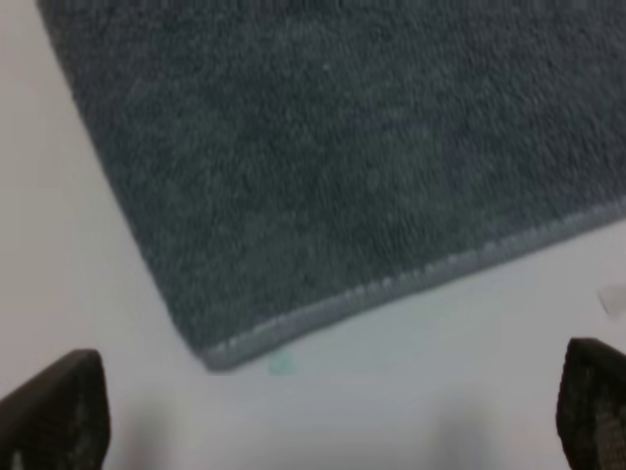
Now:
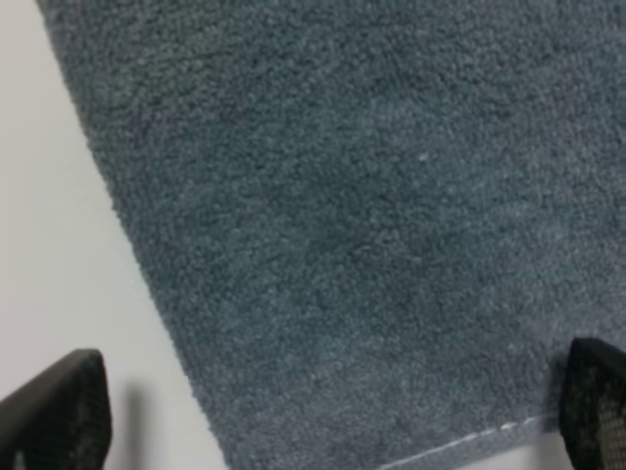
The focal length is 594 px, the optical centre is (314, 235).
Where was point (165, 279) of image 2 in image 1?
[119, 158]
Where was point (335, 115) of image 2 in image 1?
[257, 28]
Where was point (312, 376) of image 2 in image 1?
[239, 242]
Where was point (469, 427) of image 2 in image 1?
[359, 281]
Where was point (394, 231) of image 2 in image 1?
[304, 125]
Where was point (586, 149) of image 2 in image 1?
[446, 67]
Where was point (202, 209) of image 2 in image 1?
[149, 102]
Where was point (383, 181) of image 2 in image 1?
[295, 85]
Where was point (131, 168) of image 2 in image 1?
[90, 64]
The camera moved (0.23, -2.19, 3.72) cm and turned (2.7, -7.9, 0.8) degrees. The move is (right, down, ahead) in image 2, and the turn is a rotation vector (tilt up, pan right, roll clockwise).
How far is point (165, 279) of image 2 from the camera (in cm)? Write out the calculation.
In image 1: (119, 158)
Lens distortion: small
With the camera's turn undone = (119, 158) rotated by (-2.7, 7.9, -0.8) degrees = (206, 191)
Shift in y = 191 - 279 = -88 px
Pixels from centre = 191 - 235 = -44 px
Depth = (focal length × move down - pixels from centre × move ahead) / shift = (594 × (-2.19) - (-44) × 3.72) / (-88) = (-1300.86 - (-163.68)) / (-88) = -1137.18 / (-88) = 12.9 cm
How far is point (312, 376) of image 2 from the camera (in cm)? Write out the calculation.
In image 1: (239, 242)
Lens distortion: small
With the camera's turn undone = (239, 242) rotated by (-2.7, 7.9, -0.8) degrees = (322, 270)
Shift in y = 270 - 376 = -106 px
Pixels from centre = 270 - 235 = 35 px
Depth = (focal length × move down - pixels from centre × move ahead) / shift = (594 × (-2.19) - 35 × 3.72) / (-106) = (-1300.86 - 130.2) / (-106) = -1431.06 / (-106) = 13.5 cm
